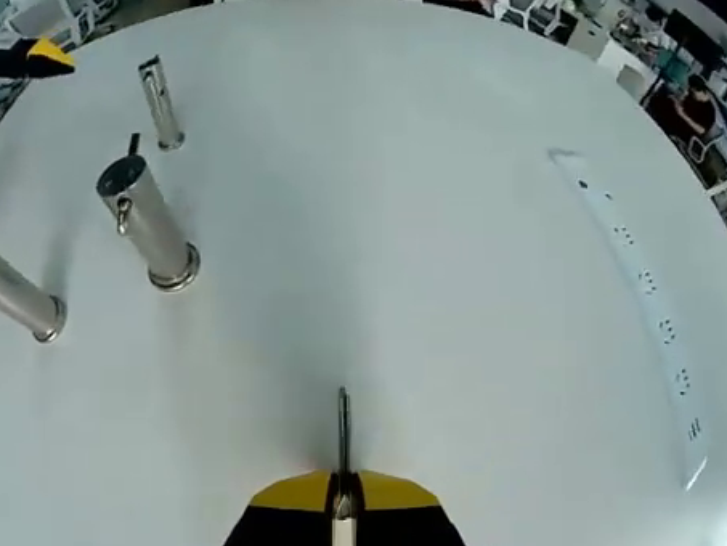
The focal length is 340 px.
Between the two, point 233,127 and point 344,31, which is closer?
point 233,127

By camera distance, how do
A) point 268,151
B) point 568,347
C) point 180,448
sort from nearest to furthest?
point 180,448 < point 568,347 < point 268,151

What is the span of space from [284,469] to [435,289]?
0.347 ft

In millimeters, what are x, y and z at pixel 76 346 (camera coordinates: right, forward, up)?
(-136, 116, -30)

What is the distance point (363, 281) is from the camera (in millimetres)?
157

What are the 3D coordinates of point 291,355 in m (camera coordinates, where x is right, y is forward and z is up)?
(-0.030, 0.135, -0.034)

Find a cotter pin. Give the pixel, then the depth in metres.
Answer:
[342, 431], 0.122 metres

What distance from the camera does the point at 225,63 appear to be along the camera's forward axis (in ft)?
0.822

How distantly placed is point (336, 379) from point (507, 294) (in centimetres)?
10.1

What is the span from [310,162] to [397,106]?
0.321ft

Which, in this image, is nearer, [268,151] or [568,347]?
[568,347]

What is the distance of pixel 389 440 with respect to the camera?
0.407 ft

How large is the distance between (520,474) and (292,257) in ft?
0.488

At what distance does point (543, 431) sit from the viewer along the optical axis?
0.136 metres

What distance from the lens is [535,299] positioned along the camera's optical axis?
0.563 feet

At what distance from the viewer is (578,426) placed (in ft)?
0.459

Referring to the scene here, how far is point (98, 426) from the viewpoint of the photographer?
102mm

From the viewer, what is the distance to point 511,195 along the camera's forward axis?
0.690ft
